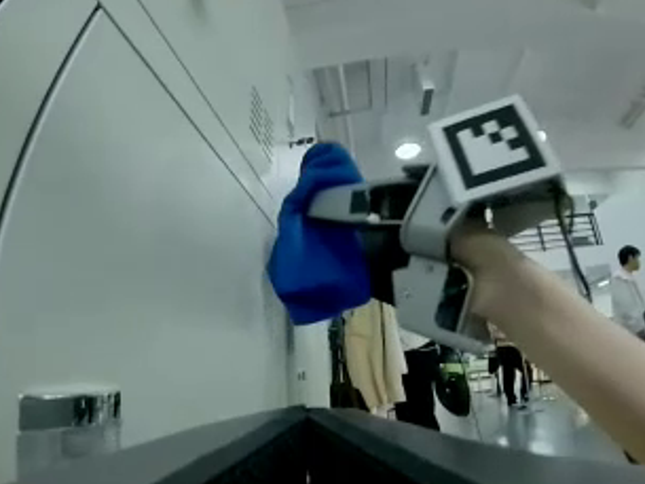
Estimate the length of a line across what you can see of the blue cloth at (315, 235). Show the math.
Physical size: about 14.5 cm
Edge pixels: (309, 151), (322, 320)
Size in pixels = sqrt((322 - 309)^2 + (320 - 151)^2) = 169 px
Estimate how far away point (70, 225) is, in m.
0.094
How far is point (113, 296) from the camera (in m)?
0.111
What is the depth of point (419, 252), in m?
0.196
